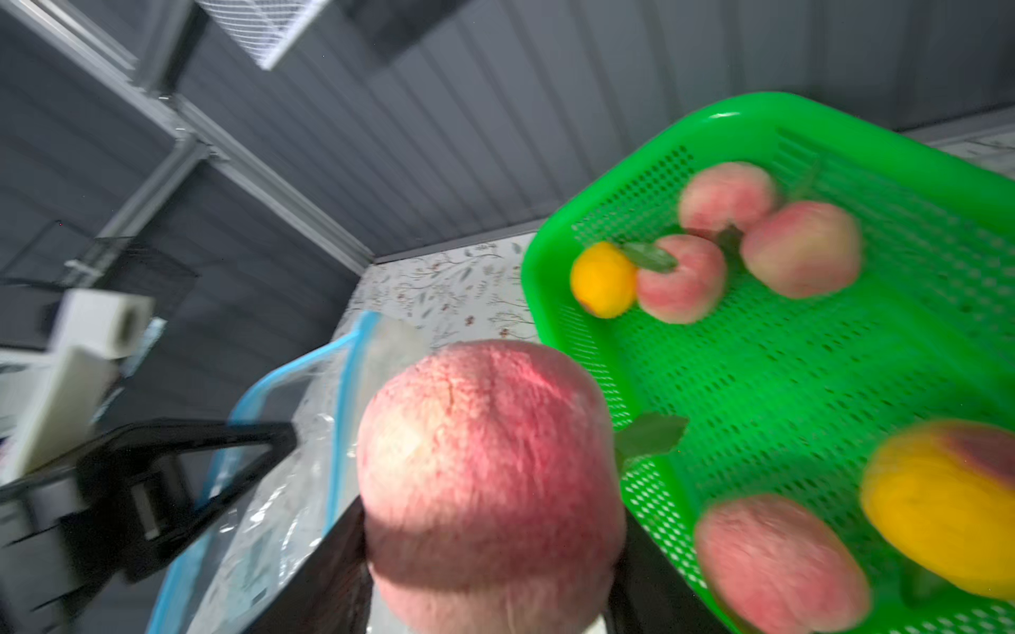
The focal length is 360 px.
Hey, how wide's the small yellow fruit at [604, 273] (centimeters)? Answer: 6.8 cm
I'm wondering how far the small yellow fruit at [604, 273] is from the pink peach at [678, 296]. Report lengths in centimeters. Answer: 6.7 cm
